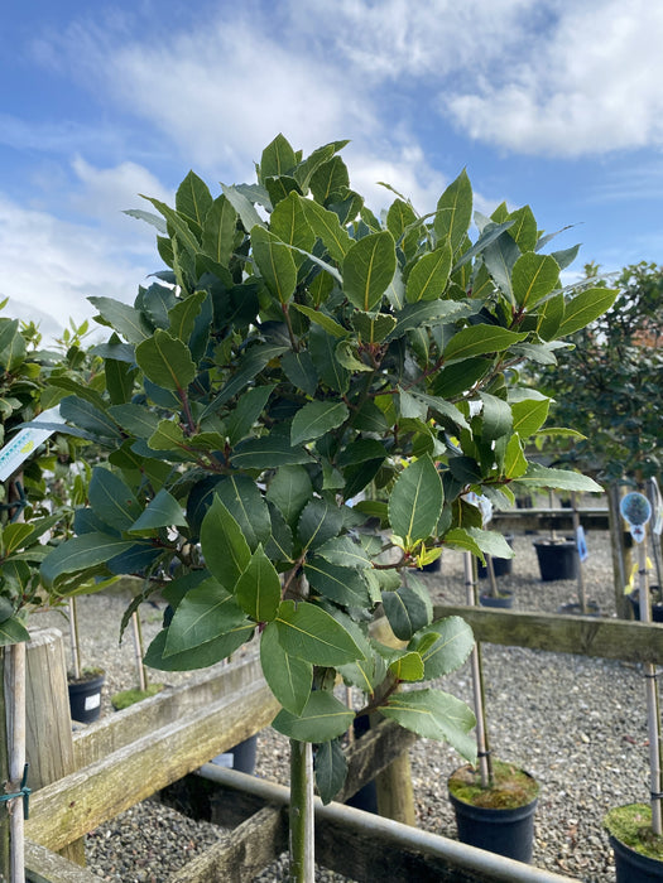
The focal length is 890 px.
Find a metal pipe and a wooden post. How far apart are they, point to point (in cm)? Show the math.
Metal pipe: at (392, 831), depth ≈ 148.7 cm
Wooden post: at (51, 719), depth ≈ 154.6 cm
Offset in the image plane ≈ 61.2 cm
Depth offset = 154.6 - 148.7 = 5.9 cm
Distance = √(offset in the image plane² + depth offset²) = √(61.2² + 5.9²) = 61.5 cm
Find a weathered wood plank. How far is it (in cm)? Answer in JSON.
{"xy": [144, 767], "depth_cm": 155.2}
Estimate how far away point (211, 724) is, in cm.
167.8
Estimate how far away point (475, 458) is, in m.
1.103
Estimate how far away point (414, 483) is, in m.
1.022
